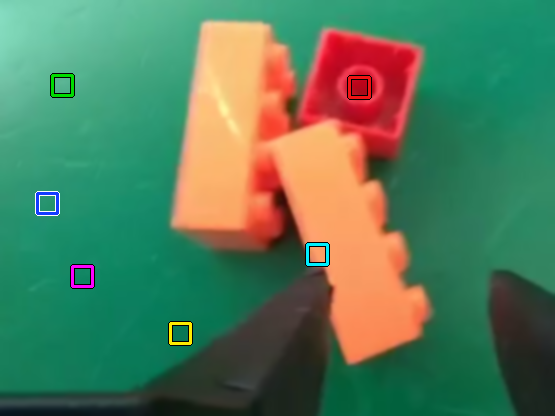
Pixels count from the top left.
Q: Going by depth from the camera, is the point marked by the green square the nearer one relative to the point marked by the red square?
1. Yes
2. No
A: 2.
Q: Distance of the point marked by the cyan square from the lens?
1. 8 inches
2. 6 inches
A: 2.
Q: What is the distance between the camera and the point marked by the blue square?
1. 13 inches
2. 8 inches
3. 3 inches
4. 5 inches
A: 2.
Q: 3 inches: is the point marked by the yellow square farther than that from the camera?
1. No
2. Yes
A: 2.
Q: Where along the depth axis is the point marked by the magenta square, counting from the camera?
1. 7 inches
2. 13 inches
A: 1.
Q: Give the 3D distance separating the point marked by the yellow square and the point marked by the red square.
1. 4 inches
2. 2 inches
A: 1.
